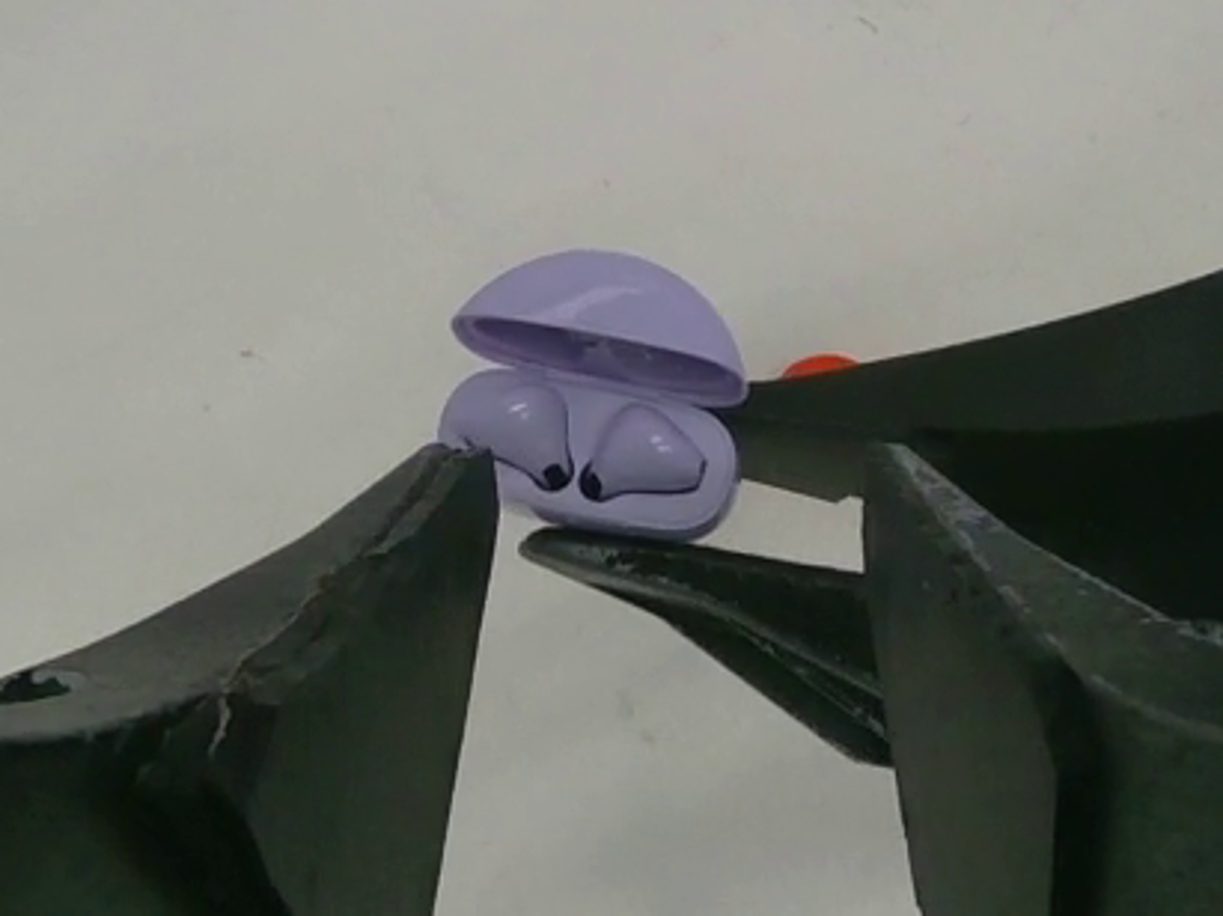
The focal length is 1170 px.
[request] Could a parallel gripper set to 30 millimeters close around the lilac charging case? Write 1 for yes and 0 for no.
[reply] 0
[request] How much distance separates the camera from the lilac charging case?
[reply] roughly 177 millimeters
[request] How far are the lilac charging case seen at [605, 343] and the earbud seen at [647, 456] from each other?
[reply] roughly 19 millimeters
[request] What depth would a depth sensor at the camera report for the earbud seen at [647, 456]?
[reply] roughly 180 millimeters
